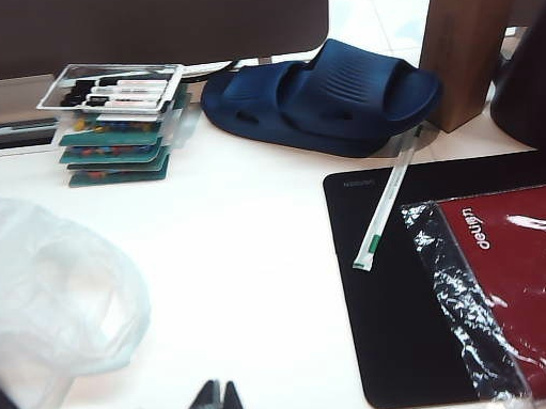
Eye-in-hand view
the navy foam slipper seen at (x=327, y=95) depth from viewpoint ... 57.1 cm
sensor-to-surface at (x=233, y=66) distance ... 77.0 cm
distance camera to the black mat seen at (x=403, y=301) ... 47.5 cm
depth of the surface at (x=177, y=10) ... 69.1 cm
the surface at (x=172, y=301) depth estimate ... 50.4 cm
